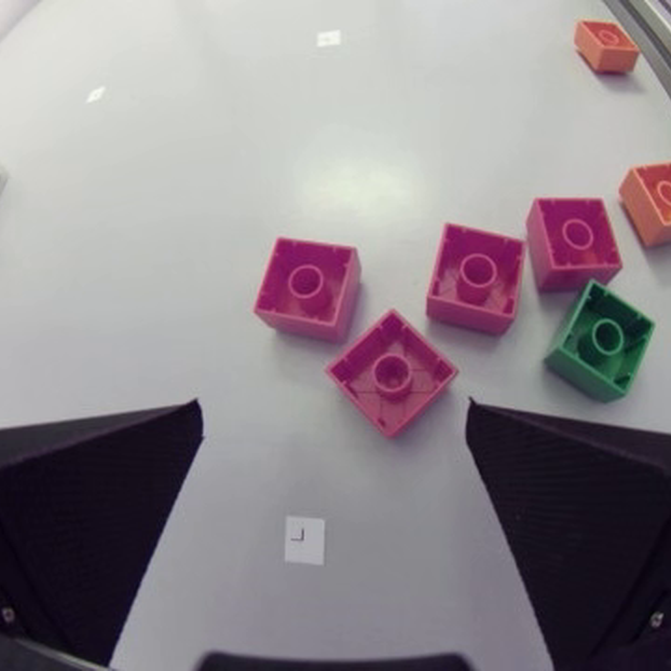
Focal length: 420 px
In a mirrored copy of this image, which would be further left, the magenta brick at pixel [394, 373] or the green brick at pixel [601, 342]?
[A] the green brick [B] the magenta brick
A
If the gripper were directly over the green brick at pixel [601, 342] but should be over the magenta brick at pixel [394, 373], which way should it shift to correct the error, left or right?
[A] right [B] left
B
